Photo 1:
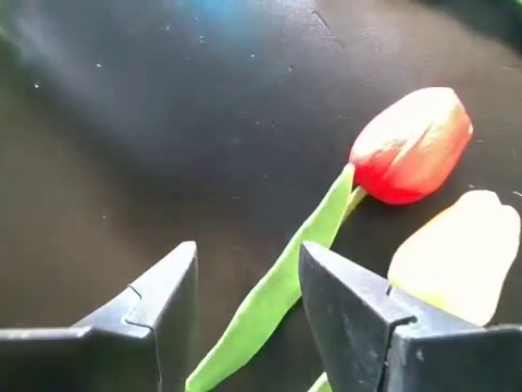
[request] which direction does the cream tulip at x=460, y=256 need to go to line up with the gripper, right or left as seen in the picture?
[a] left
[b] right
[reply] [a] left
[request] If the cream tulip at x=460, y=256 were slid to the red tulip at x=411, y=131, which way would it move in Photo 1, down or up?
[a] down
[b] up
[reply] [b] up
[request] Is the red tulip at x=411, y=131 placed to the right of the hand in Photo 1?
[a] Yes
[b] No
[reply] [a] Yes
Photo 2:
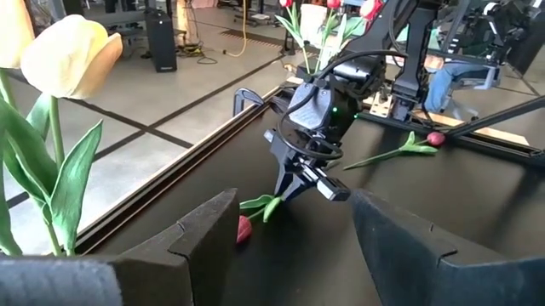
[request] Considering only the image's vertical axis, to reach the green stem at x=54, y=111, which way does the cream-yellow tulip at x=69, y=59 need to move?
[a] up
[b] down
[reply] [b] down
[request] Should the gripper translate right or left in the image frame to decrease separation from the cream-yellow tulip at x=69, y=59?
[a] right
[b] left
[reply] [b] left
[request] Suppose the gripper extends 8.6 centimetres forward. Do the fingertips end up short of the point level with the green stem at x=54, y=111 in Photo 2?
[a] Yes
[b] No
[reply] [b] No
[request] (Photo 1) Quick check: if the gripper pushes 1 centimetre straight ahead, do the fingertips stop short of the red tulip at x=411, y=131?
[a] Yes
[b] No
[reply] [a] Yes
